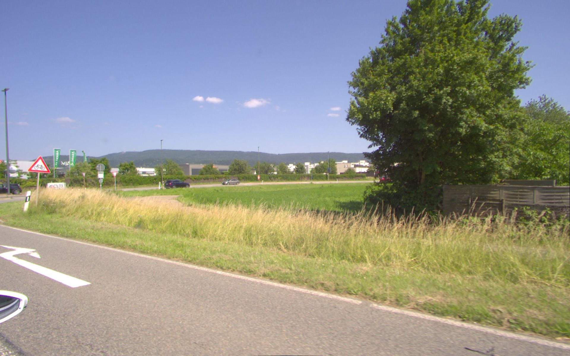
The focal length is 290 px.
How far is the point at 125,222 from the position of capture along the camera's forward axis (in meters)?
10.9

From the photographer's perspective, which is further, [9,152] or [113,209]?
[9,152]

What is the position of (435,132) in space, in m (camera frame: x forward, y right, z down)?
(9.82, 5.07, -1.64)

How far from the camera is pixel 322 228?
7848mm

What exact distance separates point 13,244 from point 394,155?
41.8 ft

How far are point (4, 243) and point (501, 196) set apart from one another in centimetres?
1593

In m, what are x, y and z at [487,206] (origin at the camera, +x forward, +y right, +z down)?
(11.41, 7.91, 0.87)

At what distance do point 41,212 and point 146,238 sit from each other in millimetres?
8694

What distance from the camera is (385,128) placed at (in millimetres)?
11238

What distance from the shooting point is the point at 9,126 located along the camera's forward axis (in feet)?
117

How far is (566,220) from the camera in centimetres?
1020

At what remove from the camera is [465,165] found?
1071 cm

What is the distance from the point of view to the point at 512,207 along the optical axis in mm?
10989

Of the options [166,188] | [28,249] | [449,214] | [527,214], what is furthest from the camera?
[166,188]

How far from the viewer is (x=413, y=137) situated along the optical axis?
10.5 meters

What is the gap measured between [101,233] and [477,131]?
1193 cm

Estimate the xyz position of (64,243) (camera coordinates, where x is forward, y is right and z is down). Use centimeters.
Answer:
(742, -562, 146)

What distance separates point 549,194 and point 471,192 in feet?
7.72

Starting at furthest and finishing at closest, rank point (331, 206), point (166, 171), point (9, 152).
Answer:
1. point (166, 171)
2. point (9, 152)
3. point (331, 206)

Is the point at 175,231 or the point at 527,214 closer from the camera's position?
the point at 175,231

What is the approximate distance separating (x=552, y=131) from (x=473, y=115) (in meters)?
9.02

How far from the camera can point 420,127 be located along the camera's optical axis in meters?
9.62

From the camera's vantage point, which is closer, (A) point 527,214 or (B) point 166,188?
(A) point 527,214
